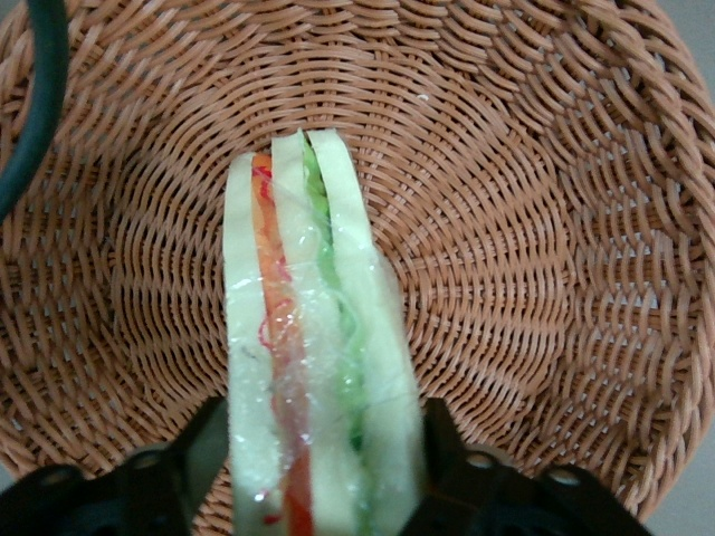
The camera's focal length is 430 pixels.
The basket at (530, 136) is located 14.0 centimeters from the end effector's fingertips.
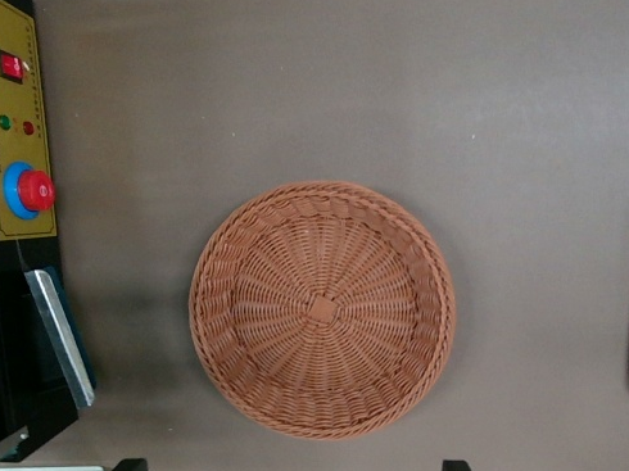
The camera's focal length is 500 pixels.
The basket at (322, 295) is located 42.5 centimeters from the end effector's fingertips.
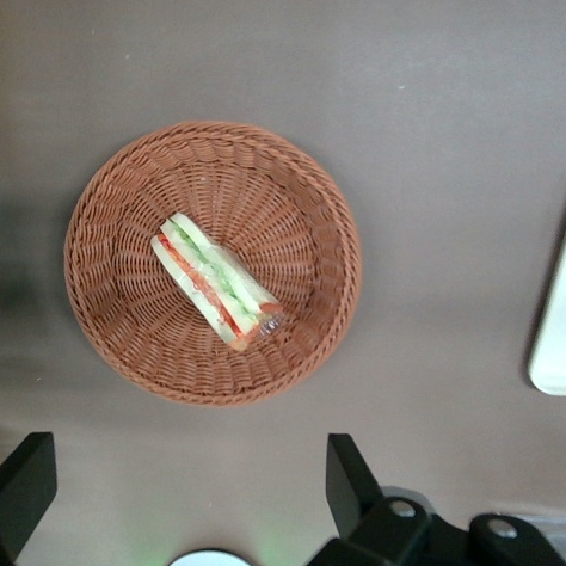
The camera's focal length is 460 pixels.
The sandwich is located 24.6 centimeters from the end effector's fingertips.
